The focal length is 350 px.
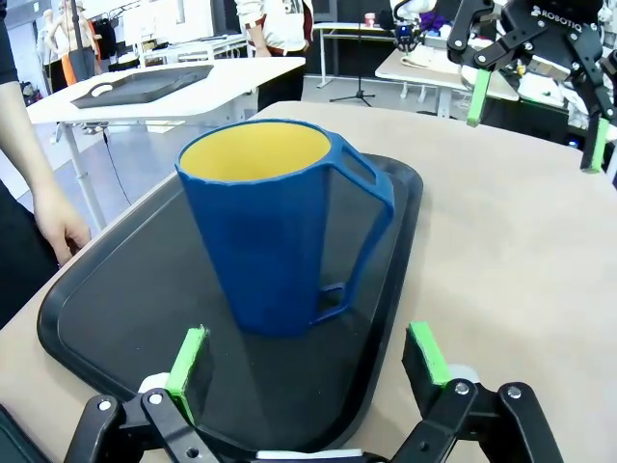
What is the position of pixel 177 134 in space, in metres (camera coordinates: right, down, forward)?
(-1.172, -0.928, 2.913)

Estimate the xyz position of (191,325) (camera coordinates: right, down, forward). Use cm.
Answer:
(-8.0, 6.1, 22.7)

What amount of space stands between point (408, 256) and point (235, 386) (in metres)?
0.15

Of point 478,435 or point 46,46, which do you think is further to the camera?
point 46,46

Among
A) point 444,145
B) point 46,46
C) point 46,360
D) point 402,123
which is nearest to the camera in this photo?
point 46,360

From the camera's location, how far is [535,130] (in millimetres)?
1251

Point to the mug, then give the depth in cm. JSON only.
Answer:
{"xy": [280, 222], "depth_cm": 15.2}

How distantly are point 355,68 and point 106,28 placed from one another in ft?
12.29

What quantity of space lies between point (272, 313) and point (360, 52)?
4368 mm

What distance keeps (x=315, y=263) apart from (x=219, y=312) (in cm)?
9.1

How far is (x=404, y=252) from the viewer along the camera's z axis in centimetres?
26.6

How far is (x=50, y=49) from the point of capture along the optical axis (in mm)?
3106

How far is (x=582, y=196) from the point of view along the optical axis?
346mm

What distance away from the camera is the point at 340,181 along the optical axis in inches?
14.48

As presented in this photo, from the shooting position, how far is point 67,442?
0.15 meters

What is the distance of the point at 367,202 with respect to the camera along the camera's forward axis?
0.34 m

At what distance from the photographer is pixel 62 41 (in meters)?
3.01

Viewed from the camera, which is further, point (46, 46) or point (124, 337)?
point (46, 46)
